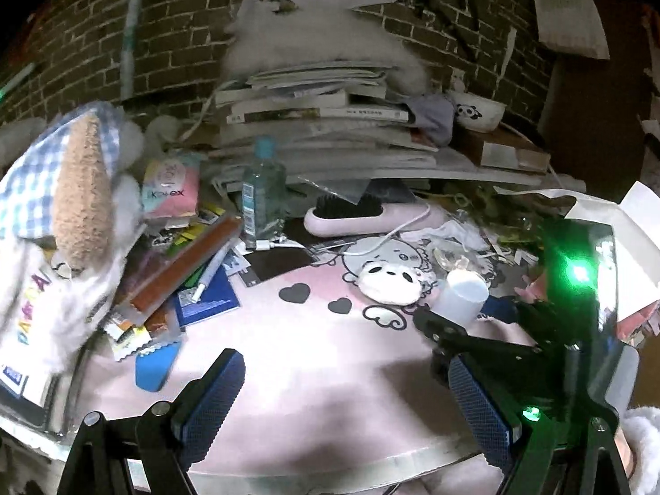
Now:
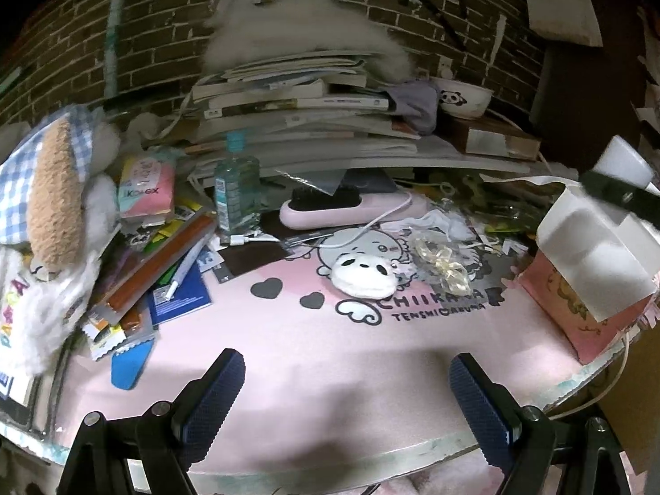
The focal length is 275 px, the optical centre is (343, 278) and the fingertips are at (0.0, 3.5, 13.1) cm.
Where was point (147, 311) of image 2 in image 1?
[173, 313]
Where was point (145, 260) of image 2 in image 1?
[169, 262]
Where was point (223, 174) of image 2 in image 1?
[251, 179]
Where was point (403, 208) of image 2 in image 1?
[422, 218]
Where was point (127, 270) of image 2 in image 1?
[150, 271]
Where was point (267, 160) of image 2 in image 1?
[291, 167]
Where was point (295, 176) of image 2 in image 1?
[319, 184]
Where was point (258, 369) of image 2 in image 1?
[272, 372]
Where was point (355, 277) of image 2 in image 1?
[382, 284]
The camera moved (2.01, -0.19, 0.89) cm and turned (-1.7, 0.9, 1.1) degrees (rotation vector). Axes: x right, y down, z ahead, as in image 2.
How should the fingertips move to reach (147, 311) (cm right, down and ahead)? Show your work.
In image 1: (173, 313)
Lens distortion: too large to triangulate
Depth ≈ 18.9 cm
Right of the camera ≈ -16.7 cm
Down from the camera ≈ 2.8 cm
Offset = (right, down, depth) - fingertips = (-16.7, 2.8, 18.9) - (0.0, 3.5, 13.1) = (-16.7, -0.7, 5.8) cm
Would closing now pinch that exact spot? no
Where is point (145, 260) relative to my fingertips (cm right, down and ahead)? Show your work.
In image 1: (169, 262)
Lens distortion: too large to triangulate
Depth ≈ 21.7 cm
Right of the camera ≈ -19.4 cm
Down from the camera ≈ -1.8 cm
Offset = (right, down, depth) - fingertips = (-19.4, -1.8, 21.7) - (0.0, 3.5, 13.1) = (-19.4, -5.3, 8.6) cm
Would closing now pinch that exact spot? no
